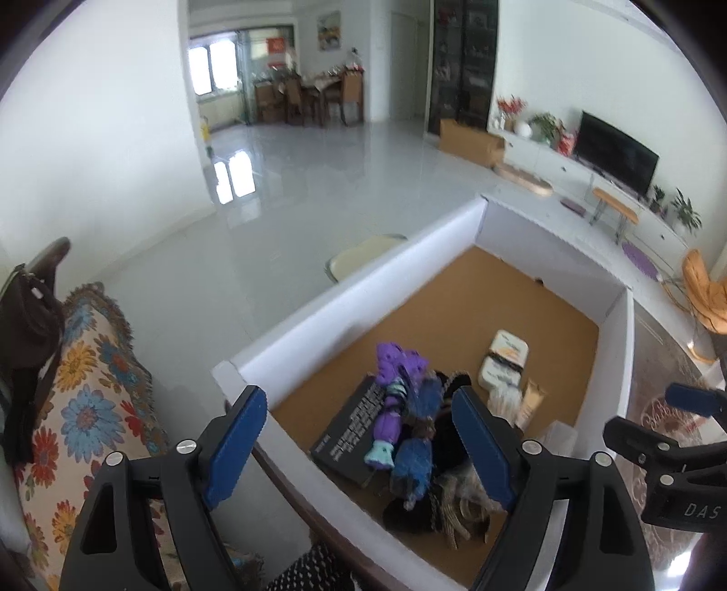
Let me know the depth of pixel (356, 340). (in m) 0.36 meters.
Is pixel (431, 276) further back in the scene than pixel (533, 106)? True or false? False.
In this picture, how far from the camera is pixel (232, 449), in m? 0.07 meters.
